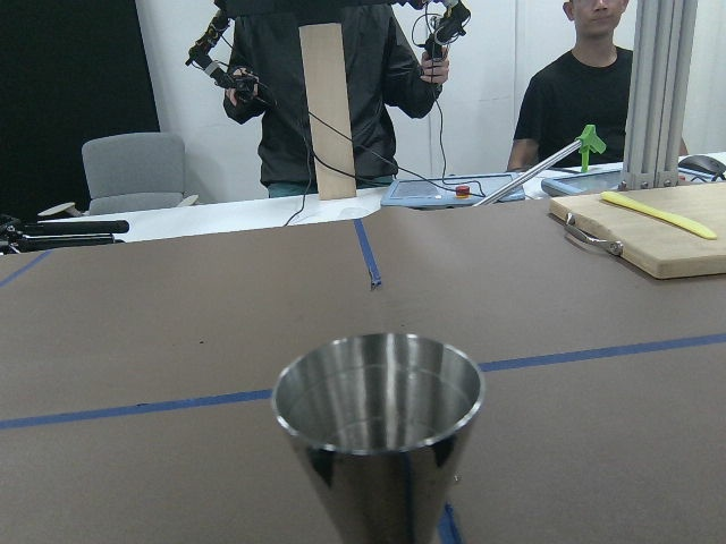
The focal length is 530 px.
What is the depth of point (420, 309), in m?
0.43
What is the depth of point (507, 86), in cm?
252.9
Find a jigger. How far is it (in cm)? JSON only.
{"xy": [377, 410], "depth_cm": 14.1}
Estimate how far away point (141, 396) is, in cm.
34.4
